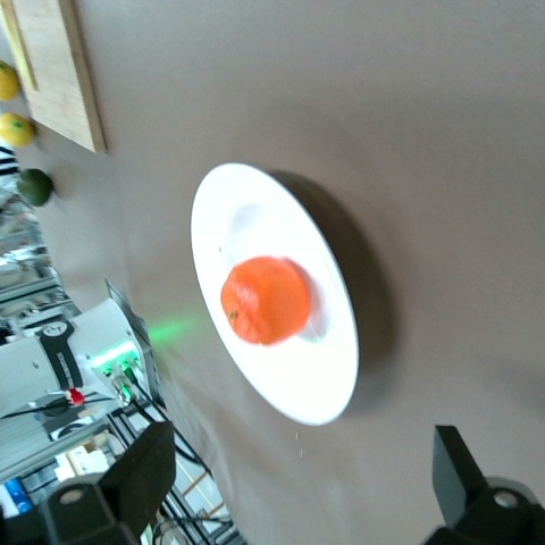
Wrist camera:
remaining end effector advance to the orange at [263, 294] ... 160 mm
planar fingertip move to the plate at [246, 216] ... left by 61 mm; up by 84 mm
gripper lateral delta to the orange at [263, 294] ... left by 40 mm
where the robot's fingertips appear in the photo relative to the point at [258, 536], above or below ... above
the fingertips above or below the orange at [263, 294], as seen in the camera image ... below
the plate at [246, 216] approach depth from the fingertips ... 211 mm
